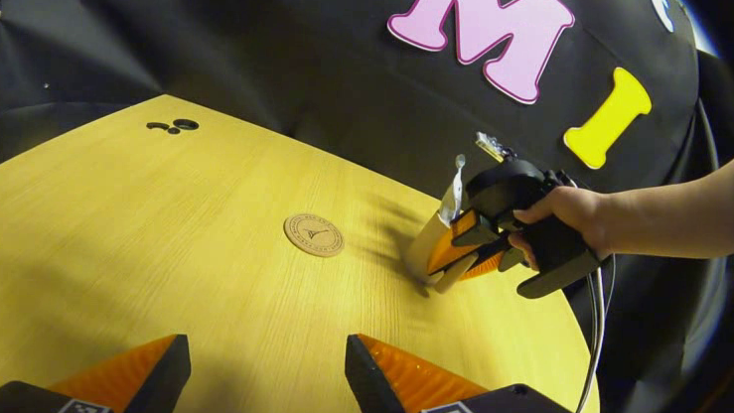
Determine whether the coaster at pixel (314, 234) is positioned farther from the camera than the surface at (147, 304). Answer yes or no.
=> yes
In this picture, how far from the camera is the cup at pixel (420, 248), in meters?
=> 0.46 meters
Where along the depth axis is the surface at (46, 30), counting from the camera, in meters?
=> 0.29 meters
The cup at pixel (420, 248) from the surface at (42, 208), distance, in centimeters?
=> 49 centimeters
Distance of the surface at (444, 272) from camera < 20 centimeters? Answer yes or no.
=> no
